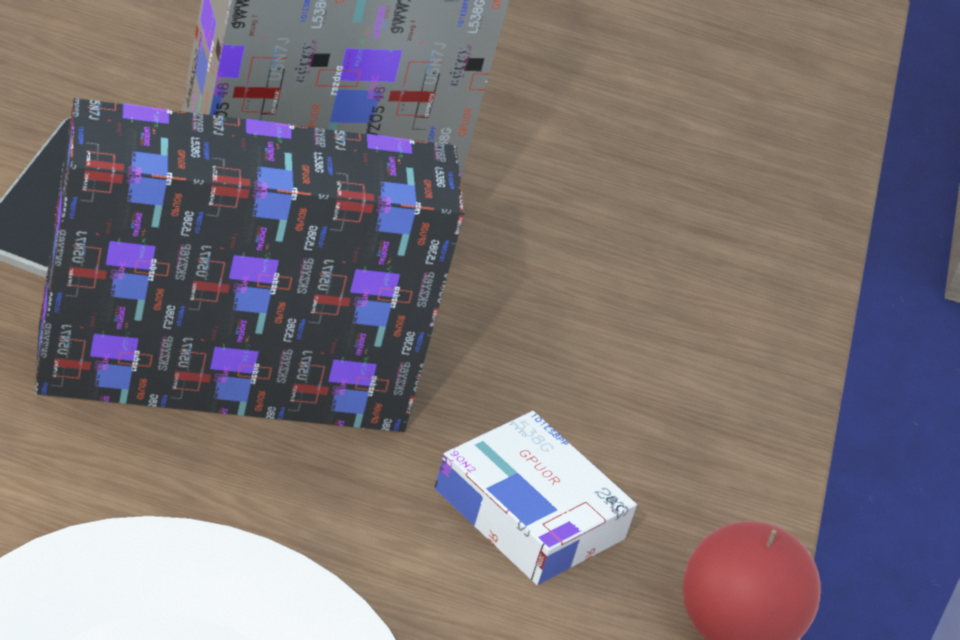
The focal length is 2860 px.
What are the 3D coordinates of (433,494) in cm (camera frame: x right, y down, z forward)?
(-2.6, 9.6, 157.0)

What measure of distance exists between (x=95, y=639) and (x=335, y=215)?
25.3cm

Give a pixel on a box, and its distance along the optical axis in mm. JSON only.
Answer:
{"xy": [245, 266], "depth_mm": 1513}

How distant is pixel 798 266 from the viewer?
179.8 cm

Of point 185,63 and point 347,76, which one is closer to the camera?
point 347,76

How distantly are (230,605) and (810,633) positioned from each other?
1199 millimetres

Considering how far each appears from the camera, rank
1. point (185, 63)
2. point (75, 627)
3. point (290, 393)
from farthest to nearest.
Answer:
point (185, 63), point (290, 393), point (75, 627)

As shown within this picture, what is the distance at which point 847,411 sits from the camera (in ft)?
9.27

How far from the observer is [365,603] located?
4.808 ft

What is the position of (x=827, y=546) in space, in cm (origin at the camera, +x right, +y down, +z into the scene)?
(32.5, 21.2, 266.9)

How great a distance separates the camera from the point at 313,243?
1506 millimetres

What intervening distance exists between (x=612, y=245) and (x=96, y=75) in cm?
34.0

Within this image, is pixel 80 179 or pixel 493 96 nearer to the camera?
pixel 80 179

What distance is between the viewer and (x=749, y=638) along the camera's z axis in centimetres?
149.1

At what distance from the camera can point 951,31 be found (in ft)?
11.15

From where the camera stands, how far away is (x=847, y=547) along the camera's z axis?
2.67 metres

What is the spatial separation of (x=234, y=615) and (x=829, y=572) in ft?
4.15

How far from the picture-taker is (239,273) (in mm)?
1515
